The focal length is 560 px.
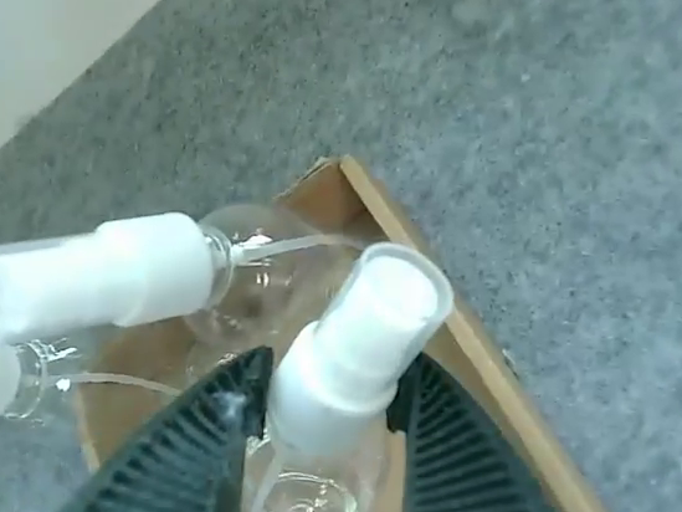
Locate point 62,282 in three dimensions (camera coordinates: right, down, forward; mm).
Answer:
(-52, 5, 105)

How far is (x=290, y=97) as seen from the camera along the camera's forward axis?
0.842 feet

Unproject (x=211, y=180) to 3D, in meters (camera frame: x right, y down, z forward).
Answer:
(-0.062, -0.036, 0.269)

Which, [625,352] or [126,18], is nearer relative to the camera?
[625,352]

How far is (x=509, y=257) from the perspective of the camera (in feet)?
0.65

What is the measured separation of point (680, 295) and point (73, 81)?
32.6 cm

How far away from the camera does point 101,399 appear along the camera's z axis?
0.23 meters

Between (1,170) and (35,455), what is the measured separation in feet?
0.57

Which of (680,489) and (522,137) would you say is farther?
(522,137)

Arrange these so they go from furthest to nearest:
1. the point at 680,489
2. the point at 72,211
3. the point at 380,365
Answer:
the point at 72,211 > the point at 680,489 > the point at 380,365

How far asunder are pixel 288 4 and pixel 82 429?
8.21 inches

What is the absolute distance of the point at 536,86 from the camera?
207 mm

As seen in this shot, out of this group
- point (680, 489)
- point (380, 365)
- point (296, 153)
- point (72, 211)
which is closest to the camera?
point (380, 365)

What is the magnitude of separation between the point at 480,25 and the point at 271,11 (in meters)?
0.10

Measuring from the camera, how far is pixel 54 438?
283 millimetres

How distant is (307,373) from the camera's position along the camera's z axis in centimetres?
10.4

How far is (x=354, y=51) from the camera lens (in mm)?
245

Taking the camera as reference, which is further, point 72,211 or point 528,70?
point 72,211

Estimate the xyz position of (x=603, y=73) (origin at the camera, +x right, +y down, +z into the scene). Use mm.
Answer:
(91, -63, 197)

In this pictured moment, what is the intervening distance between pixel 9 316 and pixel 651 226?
0.591 ft

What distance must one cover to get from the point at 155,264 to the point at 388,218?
0.09 m

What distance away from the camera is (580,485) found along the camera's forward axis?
154 mm

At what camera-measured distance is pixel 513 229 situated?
7.91 inches
